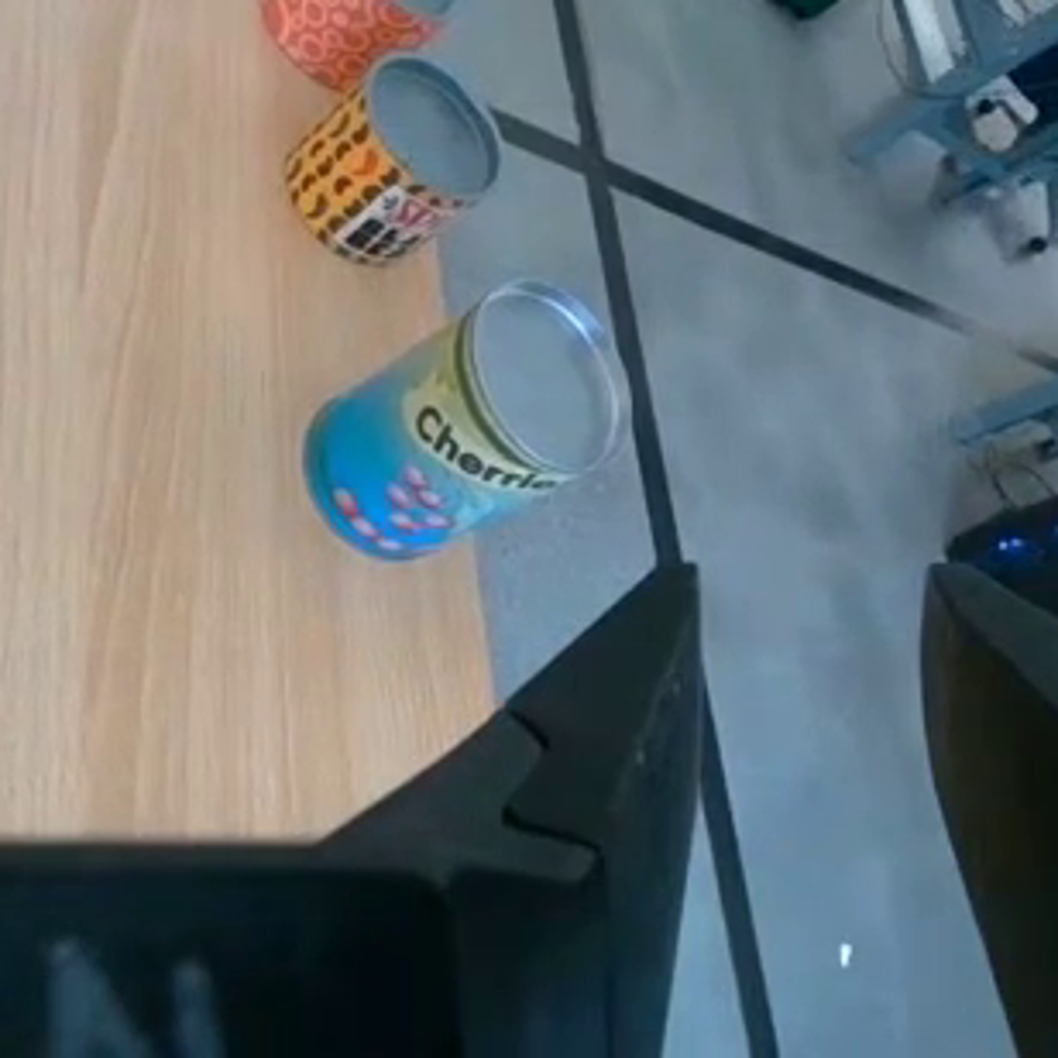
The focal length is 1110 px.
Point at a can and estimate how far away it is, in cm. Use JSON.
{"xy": [486, 420], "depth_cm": 33.8}
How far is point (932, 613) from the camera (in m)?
0.098
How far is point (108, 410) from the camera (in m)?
0.345
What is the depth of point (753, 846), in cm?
202.0
